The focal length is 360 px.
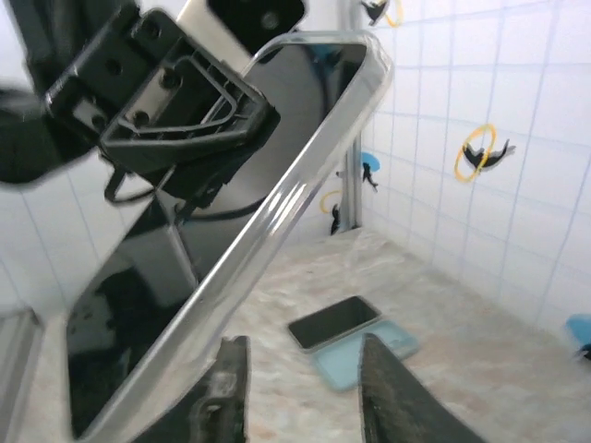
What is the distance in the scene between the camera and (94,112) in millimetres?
164

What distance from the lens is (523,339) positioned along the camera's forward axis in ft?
1.74

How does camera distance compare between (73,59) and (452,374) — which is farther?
(452,374)

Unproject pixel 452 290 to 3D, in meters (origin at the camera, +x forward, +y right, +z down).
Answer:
(0.651, 0.276, 0.123)

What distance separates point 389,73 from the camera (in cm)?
10.4

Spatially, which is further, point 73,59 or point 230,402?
point 73,59

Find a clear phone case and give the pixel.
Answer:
[268,235]

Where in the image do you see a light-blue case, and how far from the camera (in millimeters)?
[343,361], 515 millimeters

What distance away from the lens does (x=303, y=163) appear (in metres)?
0.10

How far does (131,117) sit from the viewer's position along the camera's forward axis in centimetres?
15.4

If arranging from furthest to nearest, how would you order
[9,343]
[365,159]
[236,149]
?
[365,159] > [9,343] > [236,149]

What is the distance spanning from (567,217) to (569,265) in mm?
69

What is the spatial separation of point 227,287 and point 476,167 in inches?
23.50

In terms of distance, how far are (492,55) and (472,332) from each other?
1.357 ft

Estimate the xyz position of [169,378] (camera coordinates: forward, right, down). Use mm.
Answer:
(97, -35, 42)

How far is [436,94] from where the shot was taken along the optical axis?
0.63 meters

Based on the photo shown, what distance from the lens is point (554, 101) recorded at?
46.3 cm

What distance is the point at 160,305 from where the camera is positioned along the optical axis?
0.11 meters

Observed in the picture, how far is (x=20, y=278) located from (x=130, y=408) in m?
0.74
